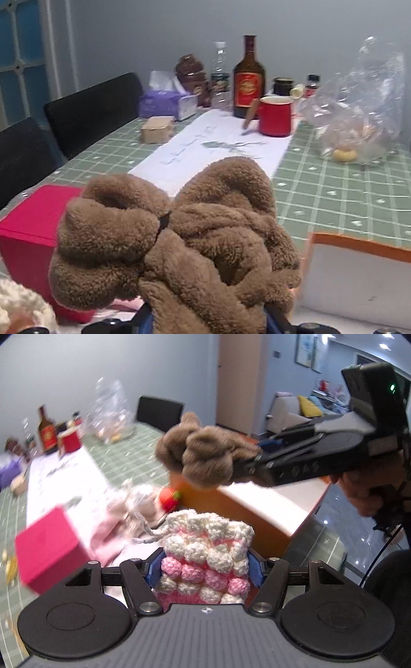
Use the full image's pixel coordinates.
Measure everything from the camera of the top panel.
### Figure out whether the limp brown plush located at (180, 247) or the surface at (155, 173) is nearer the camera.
The limp brown plush located at (180, 247)

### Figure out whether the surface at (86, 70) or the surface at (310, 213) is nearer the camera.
The surface at (310, 213)

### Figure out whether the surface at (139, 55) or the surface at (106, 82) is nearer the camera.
The surface at (106, 82)

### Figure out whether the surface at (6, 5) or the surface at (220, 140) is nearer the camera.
The surface at (220, 140)

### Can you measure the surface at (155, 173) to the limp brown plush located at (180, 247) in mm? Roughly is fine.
602 millimetres

